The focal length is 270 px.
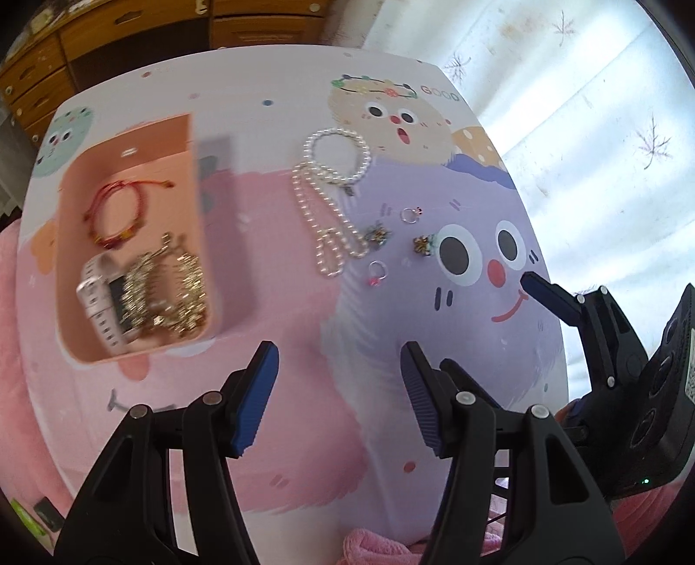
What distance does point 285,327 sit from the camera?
19.9 centimetres

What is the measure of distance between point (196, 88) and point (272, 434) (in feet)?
1.209

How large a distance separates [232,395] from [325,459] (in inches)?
6.01

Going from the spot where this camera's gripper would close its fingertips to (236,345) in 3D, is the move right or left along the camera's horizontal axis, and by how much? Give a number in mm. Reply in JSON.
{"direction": "left", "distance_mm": 78}

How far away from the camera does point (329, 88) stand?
276mm

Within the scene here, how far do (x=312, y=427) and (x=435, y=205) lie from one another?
24.7cm

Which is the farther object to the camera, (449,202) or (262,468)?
(449,202)

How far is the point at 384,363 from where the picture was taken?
0.214m

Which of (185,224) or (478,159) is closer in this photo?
(185,224)

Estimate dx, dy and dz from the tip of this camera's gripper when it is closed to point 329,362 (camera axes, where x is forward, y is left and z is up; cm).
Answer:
(7.2, 0.9, -3.6)

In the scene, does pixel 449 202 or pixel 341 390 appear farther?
pixel 449 202

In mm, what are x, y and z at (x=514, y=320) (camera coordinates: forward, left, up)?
(270, -209, -57)

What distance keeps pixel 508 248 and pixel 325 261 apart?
0.241m

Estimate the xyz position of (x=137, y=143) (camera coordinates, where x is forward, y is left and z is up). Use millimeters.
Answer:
(163, 180, 114)

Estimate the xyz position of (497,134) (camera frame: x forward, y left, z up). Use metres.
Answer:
(0.340, -0.256, 0.226)

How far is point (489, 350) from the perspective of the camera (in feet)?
0.819

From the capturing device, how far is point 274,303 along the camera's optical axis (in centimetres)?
20.1

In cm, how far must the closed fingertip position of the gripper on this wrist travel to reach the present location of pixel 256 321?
9.1

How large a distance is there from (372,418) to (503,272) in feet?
0.741

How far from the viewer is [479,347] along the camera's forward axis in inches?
9.71

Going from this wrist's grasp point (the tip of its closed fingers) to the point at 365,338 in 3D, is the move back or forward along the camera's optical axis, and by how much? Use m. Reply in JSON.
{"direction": "forward", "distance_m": 0.085}

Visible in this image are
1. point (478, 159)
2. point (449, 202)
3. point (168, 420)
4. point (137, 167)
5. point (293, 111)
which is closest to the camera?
point (168, 420)

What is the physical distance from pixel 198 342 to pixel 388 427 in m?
0.172

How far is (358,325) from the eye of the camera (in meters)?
0.216

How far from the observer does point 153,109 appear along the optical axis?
206mm

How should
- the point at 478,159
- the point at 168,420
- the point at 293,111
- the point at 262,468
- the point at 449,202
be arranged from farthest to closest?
1. the point at 478,159
2. the point at 449,202
3. the point at 293,111
4. the point at 262,468
5. the point at 168,420

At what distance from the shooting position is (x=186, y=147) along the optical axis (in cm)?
19.9
